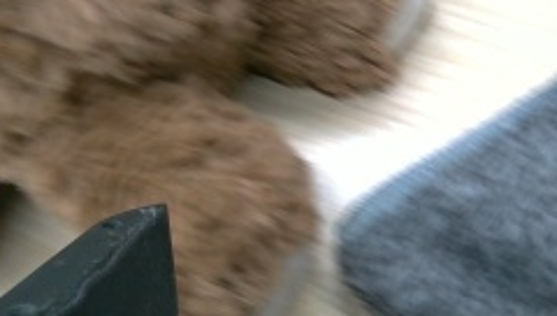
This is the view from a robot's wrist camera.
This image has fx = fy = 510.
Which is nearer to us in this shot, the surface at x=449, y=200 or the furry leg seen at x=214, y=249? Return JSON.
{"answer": "furry leg seen at x=214, y=249"}

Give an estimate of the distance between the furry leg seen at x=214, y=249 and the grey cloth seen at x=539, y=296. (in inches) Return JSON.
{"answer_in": 4.1}

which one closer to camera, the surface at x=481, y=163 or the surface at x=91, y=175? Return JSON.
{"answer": "surface at x=91, y=175"}

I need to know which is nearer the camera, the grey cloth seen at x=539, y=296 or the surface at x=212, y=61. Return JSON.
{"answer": "grey cloth seen at x=539, y=296"}

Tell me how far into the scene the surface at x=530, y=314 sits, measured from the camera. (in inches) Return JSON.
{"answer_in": 5.8}

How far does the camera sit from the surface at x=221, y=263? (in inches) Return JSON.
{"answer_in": 5.1}

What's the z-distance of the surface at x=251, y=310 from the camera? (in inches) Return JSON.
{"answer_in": 5.2}

